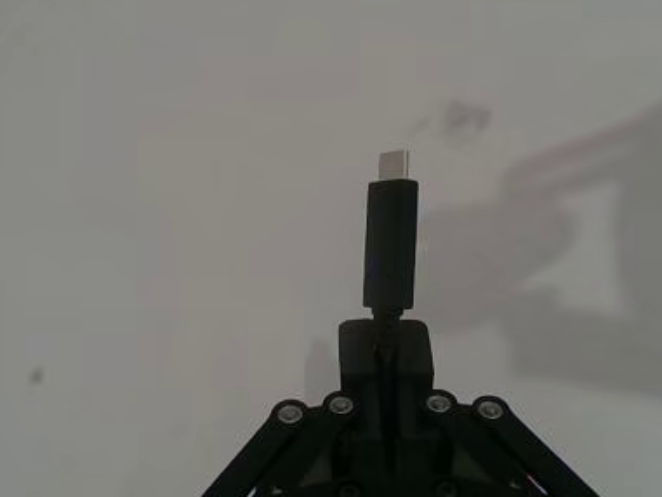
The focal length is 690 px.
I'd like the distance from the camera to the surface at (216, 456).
270 mm
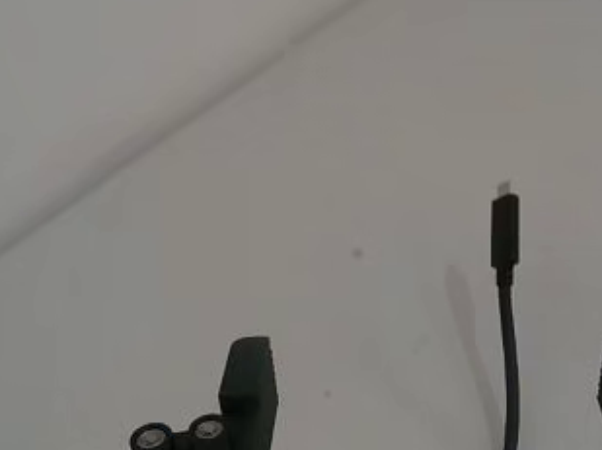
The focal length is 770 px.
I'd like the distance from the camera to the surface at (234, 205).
418 mm
